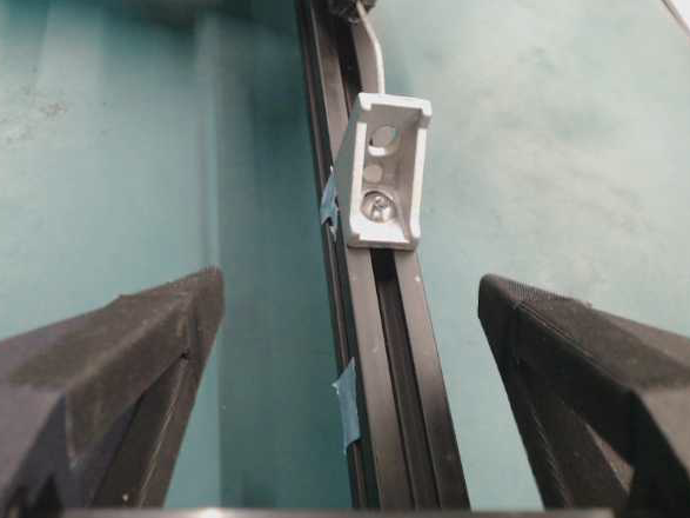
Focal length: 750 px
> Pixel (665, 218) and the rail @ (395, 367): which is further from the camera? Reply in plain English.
Of pixel (665, 218) and the rail @ (395, 367), the one farther from the camera is pixel (665, 218).
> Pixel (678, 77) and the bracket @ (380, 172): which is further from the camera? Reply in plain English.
Of pixel (678, 77) and the bracket @ (380, 172), the one farther from the camera is pixel (678, 77).
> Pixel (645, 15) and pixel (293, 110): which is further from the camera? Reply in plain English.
Of pixel (645, 15) and pixel (293, 110), the one farther from the camera is pixel (645, 15).
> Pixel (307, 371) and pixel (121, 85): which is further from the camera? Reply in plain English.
Of pixel (307, 371) and pixel (121, 85), the one farther from the camera is pixel (121, 85).
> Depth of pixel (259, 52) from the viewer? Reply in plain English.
From the lens, pixel (259, 52) is about 28.8 cm away.
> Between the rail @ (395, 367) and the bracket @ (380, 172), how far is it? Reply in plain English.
Measured in 3D, the distance from the bracket @ (380, 172) to the rail @ (395, 367) is 5.2 cm.
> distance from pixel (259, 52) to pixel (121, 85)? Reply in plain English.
The direct distance between pixel (259, 52) and pixel (121, 85) works out to 5.7 cm.
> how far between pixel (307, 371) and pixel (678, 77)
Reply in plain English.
The vector from pixel (307, 371) to pixel (678, 77) has a length of 25.2 cm.
